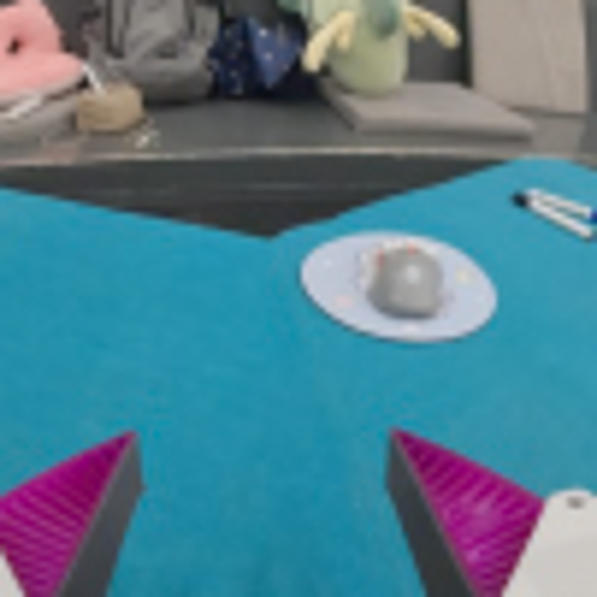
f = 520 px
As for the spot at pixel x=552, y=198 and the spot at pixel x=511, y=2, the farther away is the spot at pixel x=511, y=2.
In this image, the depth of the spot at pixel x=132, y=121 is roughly 100.7 cm.
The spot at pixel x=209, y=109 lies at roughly 116.4 cm from the camera.
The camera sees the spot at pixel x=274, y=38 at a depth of 115.3 cm.
